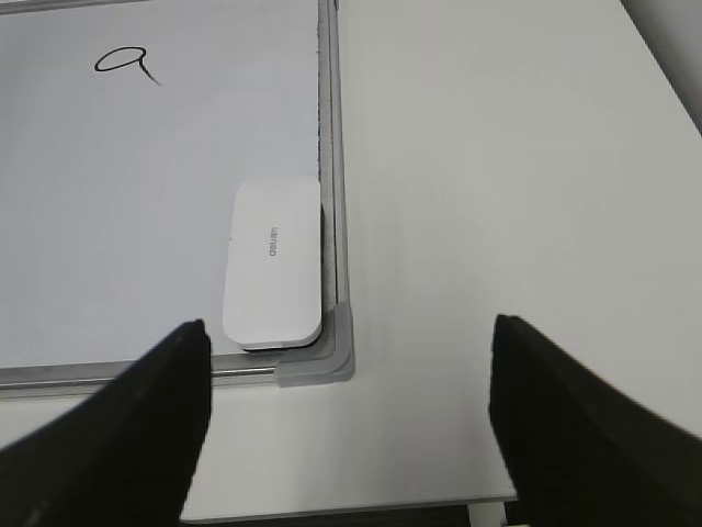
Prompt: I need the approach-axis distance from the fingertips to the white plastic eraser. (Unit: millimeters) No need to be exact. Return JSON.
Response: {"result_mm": 212}

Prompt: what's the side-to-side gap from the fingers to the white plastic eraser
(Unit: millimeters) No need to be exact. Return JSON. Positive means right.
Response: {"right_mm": -44}

